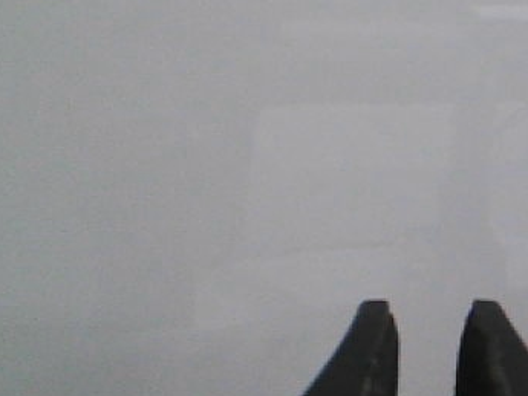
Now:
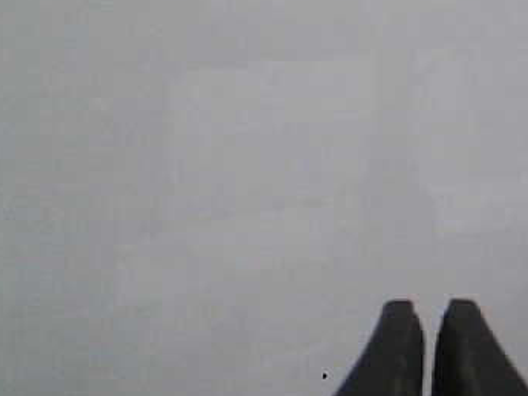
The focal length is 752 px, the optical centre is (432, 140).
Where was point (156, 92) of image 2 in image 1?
[245, 126]
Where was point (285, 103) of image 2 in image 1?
[365, 144]
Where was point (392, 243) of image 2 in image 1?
[459, 293]
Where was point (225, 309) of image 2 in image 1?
[290, 344]
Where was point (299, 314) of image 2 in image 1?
hidden
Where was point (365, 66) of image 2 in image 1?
[446, 113]
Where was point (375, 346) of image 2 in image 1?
on the gripper
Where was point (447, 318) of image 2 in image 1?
on the gripper
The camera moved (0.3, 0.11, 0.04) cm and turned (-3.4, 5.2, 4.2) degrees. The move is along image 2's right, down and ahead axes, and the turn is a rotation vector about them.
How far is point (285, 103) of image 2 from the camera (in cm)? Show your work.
In image 1: (365, 144)
Lens distortion: small
Without the rotation = (365, 144) rotated by (3.4, -5.2, -4.2) degrees = (294, 107)
Disparity in x = 294 - 285 = 9 px, too small to triangulate
Depth: about 24.7 cm
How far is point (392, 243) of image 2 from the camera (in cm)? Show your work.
In image 1: (459, 293)
Lens distortion: small
Without the rotation = (459, 293) rotated by (3.4, -5.2, -4.2) degrees = (400, 247)
Disparity in x = 400 - 392 = 8 px, too small to triangulate
Depth: about 28.3 cm
